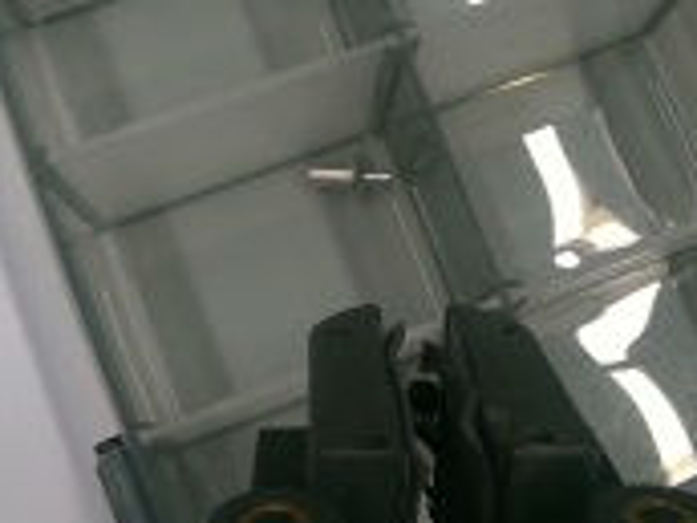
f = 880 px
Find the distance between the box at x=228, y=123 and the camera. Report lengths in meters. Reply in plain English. The depth of the box at x=228, y=123 is 0.158 meters.
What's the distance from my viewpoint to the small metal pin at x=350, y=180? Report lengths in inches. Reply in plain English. From the lens, the small metal pin at x=350, y=180 is about 7.3 inches away.
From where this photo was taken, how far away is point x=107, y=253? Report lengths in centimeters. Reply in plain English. The estimated depth of point x=107, y=253 from the camera is 18.5 centimeters.
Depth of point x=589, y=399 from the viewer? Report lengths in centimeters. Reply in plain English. The camera sees point x=589, y=399 at a depth of 18.2 centimeters.
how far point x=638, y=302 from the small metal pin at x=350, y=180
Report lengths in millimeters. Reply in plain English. The segment joining point x=638, y=302 and the small metal pin at x=350, y=180 has a length of 66 millimeters.
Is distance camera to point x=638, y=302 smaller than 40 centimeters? Yes
